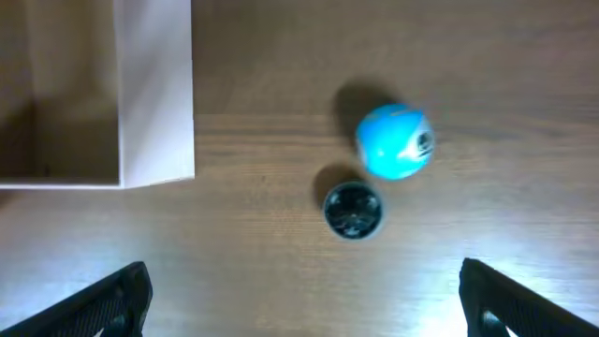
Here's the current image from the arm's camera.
If you spun the picture half a turn, which of the blue ball near (395, 140) or the dark ball near (353, 210) would sit higher in the frame?
(A) the blue ball
(B) the dark ball

B

If a hand at the photo's centre reaches for the blue ball near (395, 140), does it go right or left?
(A) left
(B) right

B

